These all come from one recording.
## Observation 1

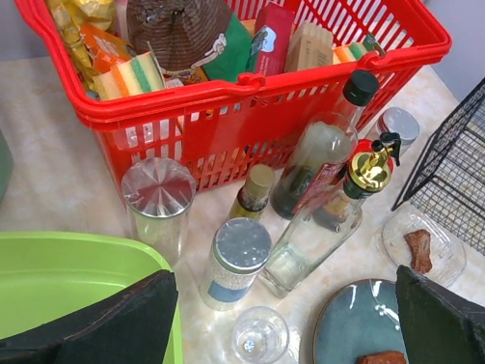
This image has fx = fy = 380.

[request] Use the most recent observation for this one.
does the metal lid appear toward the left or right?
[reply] left
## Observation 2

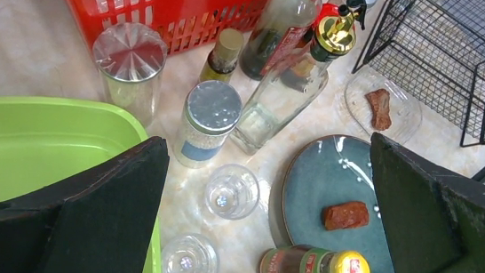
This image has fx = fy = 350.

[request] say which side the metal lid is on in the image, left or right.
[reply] left
